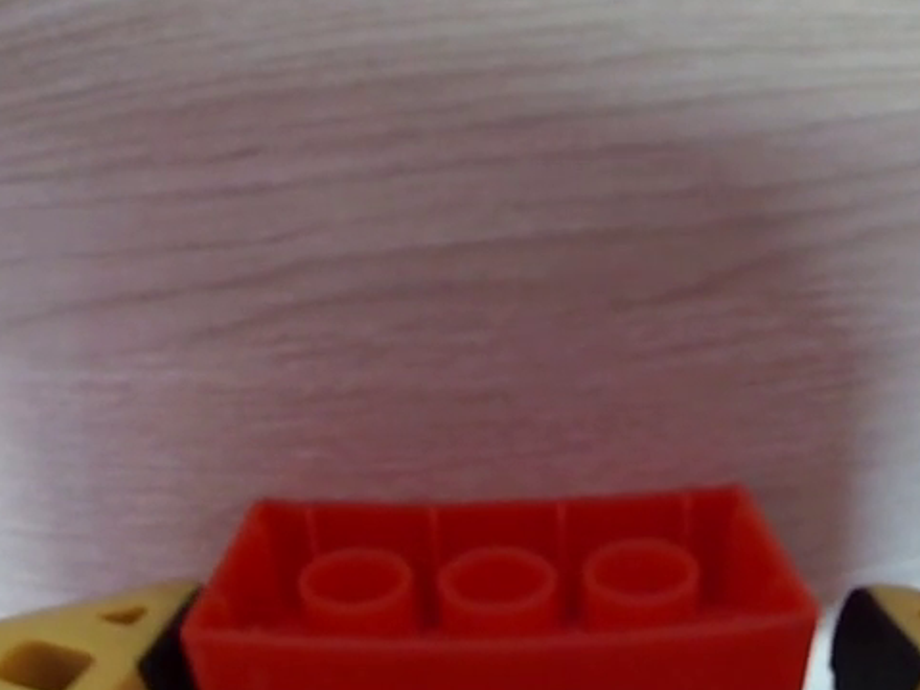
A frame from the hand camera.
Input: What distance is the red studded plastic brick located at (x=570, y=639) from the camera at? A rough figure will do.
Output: It's about 0.07 m away.
